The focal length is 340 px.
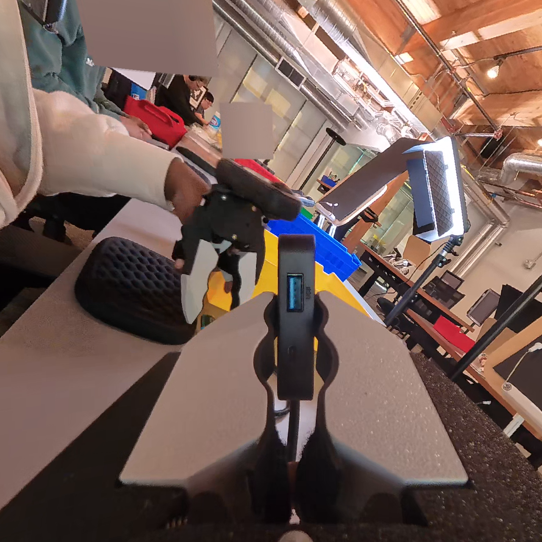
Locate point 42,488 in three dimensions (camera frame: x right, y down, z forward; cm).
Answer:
(-4.1, 4.0, 6.1)

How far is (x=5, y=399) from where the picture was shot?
217 mm

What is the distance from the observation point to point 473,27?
356.4cm

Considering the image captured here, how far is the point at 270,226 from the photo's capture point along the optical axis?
1.039 metres

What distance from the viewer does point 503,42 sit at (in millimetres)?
3887

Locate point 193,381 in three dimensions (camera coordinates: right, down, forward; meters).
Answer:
(-0.019, 0.028, 0.084)

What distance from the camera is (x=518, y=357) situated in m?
0.497

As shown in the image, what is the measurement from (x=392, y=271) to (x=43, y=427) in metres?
3.065

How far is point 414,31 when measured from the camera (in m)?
4.697

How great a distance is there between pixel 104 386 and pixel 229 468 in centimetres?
24.3

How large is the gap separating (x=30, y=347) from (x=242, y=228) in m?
0.223

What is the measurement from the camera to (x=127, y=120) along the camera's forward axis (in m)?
1.288

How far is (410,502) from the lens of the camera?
5.5 cm

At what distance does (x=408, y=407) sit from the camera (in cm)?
7.3

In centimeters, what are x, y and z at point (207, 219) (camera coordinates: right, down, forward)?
(-6.4, -4.9, 37.1)
